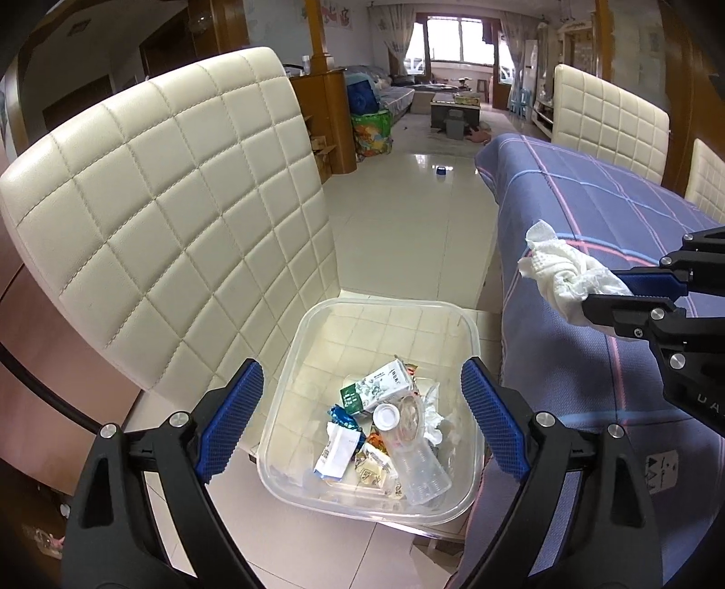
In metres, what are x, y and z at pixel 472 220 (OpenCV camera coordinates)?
(0.666, -0.423, 1.551)

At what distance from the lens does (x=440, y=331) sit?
404mm

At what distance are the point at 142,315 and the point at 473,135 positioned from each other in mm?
3294

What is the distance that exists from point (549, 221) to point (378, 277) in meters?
1.08

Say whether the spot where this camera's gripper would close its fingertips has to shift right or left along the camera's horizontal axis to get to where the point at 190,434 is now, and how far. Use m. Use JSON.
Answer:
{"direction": "left", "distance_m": 0.051}

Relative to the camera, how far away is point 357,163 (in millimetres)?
2278

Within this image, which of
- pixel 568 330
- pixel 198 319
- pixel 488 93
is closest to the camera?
pixel 568 330

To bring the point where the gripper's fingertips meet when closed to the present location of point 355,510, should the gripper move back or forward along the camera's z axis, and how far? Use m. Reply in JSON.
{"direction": "forward", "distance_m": 0.065}

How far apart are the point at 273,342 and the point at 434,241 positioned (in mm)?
1214

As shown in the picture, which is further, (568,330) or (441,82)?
(441,82)

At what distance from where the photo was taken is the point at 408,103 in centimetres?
353.1

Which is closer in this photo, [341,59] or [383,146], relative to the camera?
[383,146]

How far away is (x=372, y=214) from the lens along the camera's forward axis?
5.494 ft

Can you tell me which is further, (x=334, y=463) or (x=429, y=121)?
(x=429, y=121)

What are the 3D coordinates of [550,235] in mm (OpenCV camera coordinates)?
(109, -32, 132)

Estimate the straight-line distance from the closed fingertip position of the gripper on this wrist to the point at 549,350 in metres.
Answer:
0.13

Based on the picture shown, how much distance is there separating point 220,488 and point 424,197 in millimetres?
1918

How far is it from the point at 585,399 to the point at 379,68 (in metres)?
5.86

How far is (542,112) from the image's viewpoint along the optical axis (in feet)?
9.90

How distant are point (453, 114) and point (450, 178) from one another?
1.26 m

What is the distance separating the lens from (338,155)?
2.04 metres

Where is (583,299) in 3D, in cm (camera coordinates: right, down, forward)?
(10.8, 0.4, 10.5)

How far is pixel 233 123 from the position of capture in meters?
0.25

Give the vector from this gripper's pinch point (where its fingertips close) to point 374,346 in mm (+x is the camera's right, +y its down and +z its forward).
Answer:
(24, 65, 368)

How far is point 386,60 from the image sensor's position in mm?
4138

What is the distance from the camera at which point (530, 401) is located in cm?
15.4

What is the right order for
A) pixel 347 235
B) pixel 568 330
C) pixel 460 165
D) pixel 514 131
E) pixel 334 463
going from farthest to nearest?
pixel 514 131
pixel 460 165
pixel 347 235
pixel 334 463
pixel 568 330
